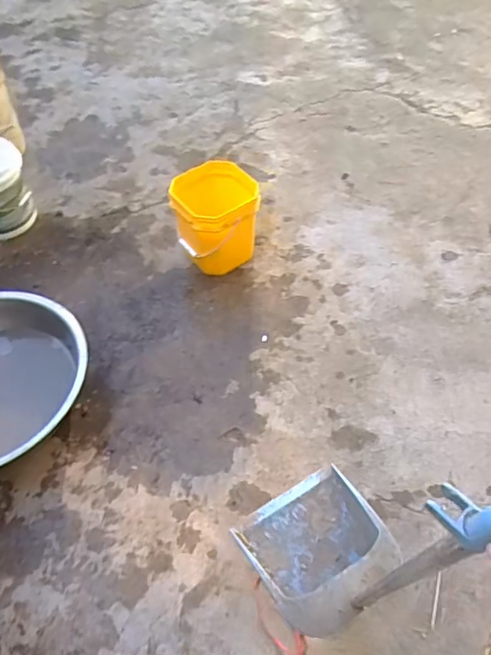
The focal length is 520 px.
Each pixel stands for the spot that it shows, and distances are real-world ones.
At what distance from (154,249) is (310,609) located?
125.0 cm

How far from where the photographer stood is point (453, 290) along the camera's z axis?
1.66 meters

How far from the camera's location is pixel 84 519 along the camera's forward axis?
1.27 m

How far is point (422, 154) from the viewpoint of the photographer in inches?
80.83

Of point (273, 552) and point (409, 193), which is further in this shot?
point (409, 193)

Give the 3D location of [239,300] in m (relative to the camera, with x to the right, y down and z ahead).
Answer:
(-0.021, -0.085, 1.649)

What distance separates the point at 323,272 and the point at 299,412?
1.694ft

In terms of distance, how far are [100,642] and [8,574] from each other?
0.28m

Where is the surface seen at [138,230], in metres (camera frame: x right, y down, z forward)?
(-0.381, -0.344, 1.855)

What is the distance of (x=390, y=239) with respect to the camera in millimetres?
1782

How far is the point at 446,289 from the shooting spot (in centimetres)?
166.0

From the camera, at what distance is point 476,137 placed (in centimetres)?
209.7

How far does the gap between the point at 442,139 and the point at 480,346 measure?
39.38 inches

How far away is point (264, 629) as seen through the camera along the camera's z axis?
3.622 feet

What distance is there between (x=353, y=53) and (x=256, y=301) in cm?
159.8

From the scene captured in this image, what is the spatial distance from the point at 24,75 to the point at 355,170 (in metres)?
1.66

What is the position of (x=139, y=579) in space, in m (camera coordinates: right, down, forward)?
(-0.240, 0.568, 1.175)

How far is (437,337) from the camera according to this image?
61.37 inches

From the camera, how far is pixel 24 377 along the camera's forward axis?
1548mm

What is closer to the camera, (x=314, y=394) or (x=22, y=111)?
(x=314, y=394)

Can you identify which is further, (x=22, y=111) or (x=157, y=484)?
(x=22, y=111)

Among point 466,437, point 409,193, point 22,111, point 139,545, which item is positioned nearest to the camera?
point 139,545

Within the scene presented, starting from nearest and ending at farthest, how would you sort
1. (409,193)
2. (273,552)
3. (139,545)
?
(273,552), (139,545), (409,193)
